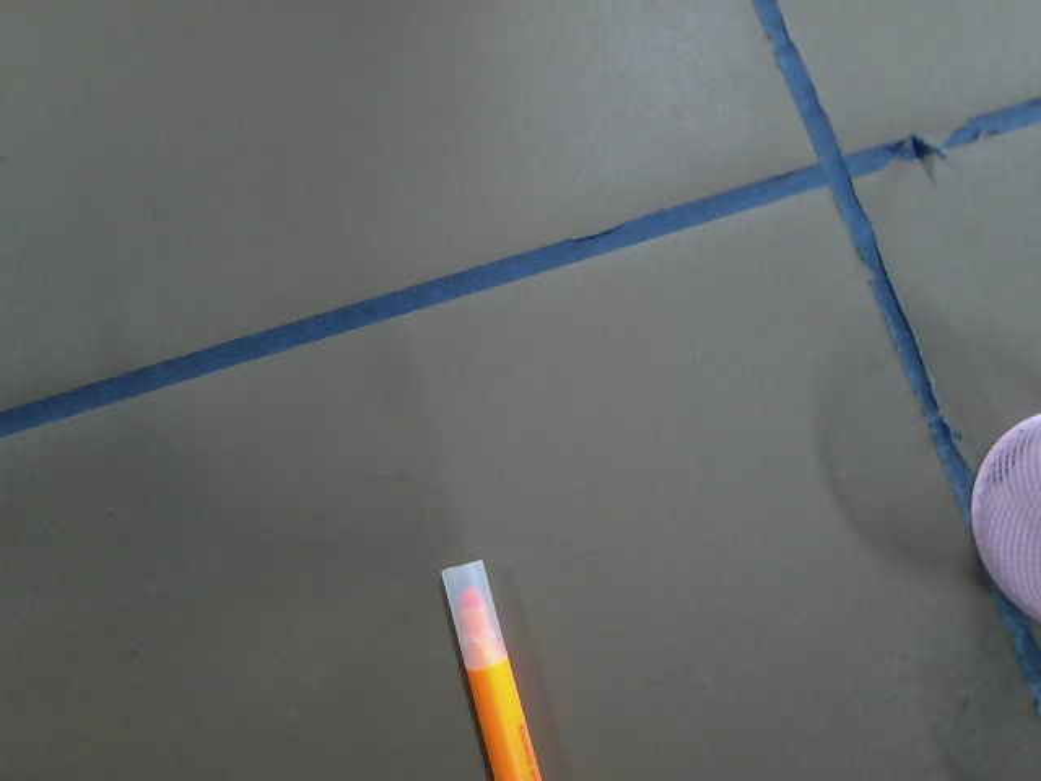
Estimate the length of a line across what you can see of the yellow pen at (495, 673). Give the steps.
True span ≈ 1.5 cm
Opposite edges: (469, 680), (512, 669)
Apparent span = √((512 - 469)² + (680 - 669)²) = 44 px
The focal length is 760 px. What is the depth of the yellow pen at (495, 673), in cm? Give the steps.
Distance = focal length × true span / apparent span = 760 × 1.5 / 44 = 25.9 cm
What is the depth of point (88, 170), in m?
0.310
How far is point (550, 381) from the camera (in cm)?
29.2
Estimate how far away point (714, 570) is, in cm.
27.9
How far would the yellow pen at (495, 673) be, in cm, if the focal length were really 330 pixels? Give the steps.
Distance = focal length × true span / apparent span = 330 × 1.5 / 44 = 11.2 cm
